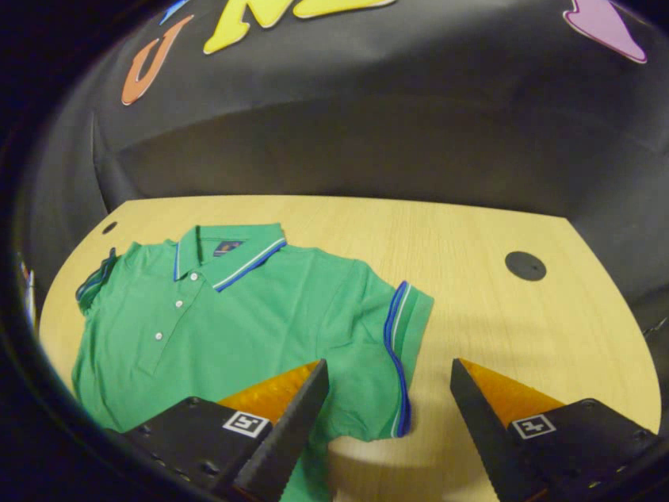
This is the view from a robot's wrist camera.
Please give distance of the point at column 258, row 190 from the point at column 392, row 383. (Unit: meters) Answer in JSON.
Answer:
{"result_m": 0.414}
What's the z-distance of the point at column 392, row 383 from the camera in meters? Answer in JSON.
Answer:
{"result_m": 0.151}
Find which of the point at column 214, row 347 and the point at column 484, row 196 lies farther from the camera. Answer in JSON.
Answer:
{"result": "point at column 484, row 196"}
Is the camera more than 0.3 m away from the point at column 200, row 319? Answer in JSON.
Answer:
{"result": false}
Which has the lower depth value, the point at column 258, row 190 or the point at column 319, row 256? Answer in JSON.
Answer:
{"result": "point at column 319, row 256"}
